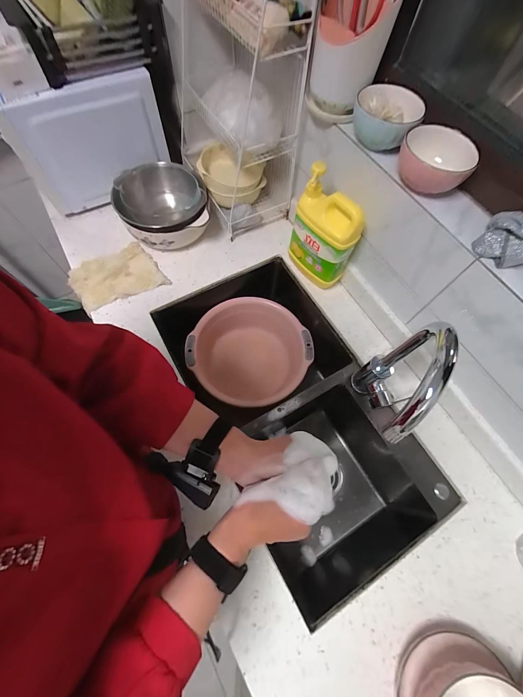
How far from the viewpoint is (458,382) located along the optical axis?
22.50 inches

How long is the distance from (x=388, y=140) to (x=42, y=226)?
1.26 meters

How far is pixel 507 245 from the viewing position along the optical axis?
1.358 feet

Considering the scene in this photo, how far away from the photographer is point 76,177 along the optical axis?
0.74 metres

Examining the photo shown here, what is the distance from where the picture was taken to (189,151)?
86.9 centimetres

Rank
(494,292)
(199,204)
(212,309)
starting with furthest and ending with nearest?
(212,309), (199,204), (494,292)

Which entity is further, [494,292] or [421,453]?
[421,453]

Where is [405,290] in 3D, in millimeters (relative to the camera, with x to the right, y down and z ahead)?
(297, -119, 599)

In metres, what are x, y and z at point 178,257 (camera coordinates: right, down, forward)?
(-0.217, -0.237, 0.752)

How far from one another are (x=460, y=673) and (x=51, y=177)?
1197mm

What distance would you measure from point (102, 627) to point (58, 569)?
7.8 centimetres

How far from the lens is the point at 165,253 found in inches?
29.49

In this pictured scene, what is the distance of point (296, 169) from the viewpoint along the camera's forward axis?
692mm

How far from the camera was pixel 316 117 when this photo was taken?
56.2 cm

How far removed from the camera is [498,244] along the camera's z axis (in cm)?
42.1

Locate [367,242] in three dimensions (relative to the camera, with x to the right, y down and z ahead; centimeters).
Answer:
(23.0, -23.0, 62.7)

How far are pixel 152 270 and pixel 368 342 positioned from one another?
1.820 feet

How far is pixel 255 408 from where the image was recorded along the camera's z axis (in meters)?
0.70

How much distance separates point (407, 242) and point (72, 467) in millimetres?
596

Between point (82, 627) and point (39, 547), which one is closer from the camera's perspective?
point (39, 547)

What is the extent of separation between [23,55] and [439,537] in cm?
117.3

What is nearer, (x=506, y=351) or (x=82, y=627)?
(x=82, y=627)

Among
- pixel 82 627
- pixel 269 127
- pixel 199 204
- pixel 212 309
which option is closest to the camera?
pixel 82 627
